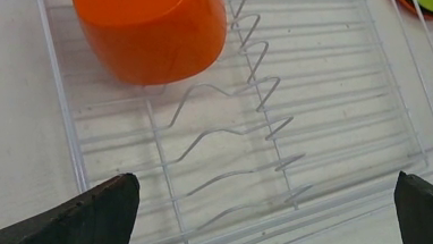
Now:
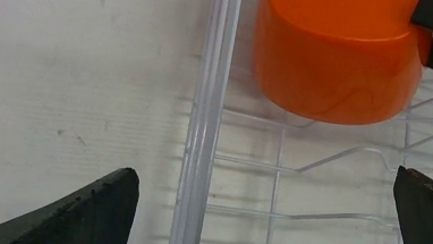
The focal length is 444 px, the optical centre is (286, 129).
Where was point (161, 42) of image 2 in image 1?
[25, 76]
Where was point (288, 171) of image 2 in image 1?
[164, 129]
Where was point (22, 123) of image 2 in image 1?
out of view
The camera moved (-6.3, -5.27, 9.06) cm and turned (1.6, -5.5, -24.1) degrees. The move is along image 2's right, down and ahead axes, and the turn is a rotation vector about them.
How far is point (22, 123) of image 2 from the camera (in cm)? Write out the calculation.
Match in image 1: out of view, so can't triangulate
Estimated depth: about 24.4 cm
